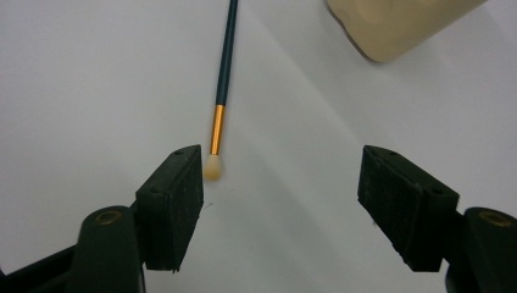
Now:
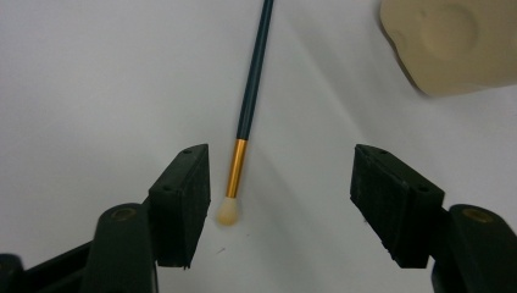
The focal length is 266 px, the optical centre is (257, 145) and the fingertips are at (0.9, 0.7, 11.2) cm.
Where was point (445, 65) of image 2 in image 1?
[380, 28]
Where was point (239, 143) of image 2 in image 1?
[219, 109]
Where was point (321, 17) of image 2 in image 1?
[279, 6]
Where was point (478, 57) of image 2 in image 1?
[399, 15]
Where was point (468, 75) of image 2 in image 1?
[397, 32]
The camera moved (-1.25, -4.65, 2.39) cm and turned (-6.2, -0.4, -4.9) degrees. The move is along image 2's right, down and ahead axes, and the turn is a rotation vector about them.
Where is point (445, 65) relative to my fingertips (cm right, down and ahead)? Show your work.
Same point in image 1: (380, 28)
Lens distortion: small
With the camera's turn undone = (380, 28) rotated by (6.2, 0.4, 4.9) degrees = (400, 3)
Disparity in y = 3 - 65 = -62 px
Pixels from centre = 3 - 145 = -142 px
Depth = (focal length * move down - pixels from centre * move ahead) / disparity = (266 * (-4.65) - (-142) * 2.39) / (-62) = (-1236.9 - (-339.38)) / (-62) = -897.52 / (-62) = 14.5 cm
Right of the camera ≈ 10.4 cm
Down from the camera ≈ -4.4 cm
From the fingertips = (right, down, depth) - fingertips = (10.4, -4.4, 14.5) - (0.9, 0.7, 11.2) = (9.5, -5.1, 3.3) cm
If I closed now, would that point be between the fingertips? no
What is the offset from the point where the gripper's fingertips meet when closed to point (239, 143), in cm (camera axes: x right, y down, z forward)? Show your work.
Same point in image 1: (219, 109)
Lens distortion: small
With the camera's turn undone = (219, 109) rotated by (6.2, 0.4, 4.9) degrees = (225, 76)
Disparity in y = 76 - 143 = -67 px
Pixels from centre = 76 - 145 = -69 px
Depth = (focal length * move down - pixels from centre * move ahead) / disparity = (266 * (-4.65) - (-69) * 2.39) / (-67) = (-1236.9 - (-164.91)) / (-67) = -1071.99 / (-67) = 16.0 cm
Right of the camera = (x - centre x) * depth / focal length = (239 - 257) * 16.0 / 266 = -1.1 cm
Down from the camera = (y - centre y) * depth / focal length = (143 - 145) * 16.0 / 266 = -0.1 cm
From the fingertips = (right, down, depth) - fingertips = (-1.1, -0.1, 16.0) - (0.9, 0.7, 11.2) = (-2.0, -0.8, 4.8) cm
If I closed now, would that point be between the fingertips? no
